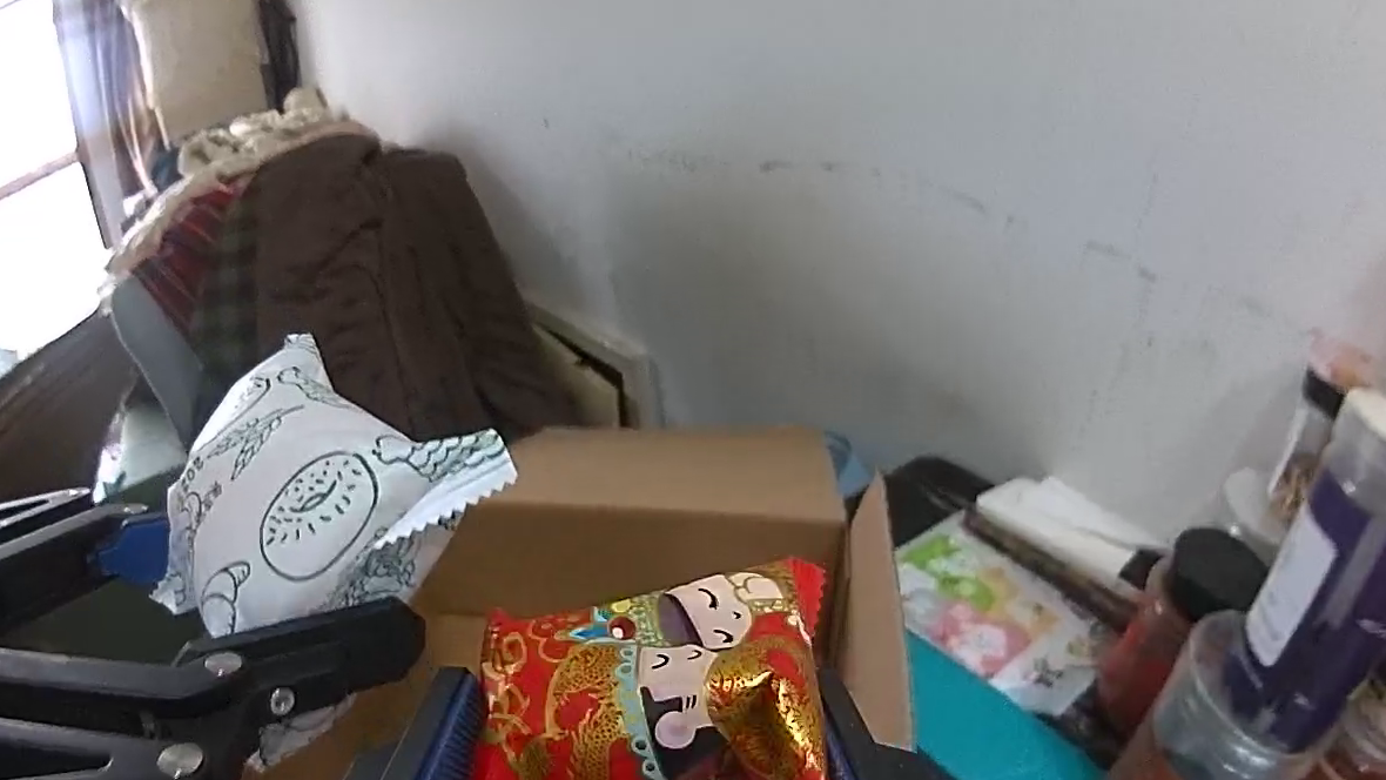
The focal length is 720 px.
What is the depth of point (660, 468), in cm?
42.2
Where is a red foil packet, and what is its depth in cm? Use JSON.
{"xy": [644, 699], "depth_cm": 9.9}
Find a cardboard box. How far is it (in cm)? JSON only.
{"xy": [605, 513], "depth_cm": 34.5}
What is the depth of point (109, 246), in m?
2.57
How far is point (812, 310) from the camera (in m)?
0.62
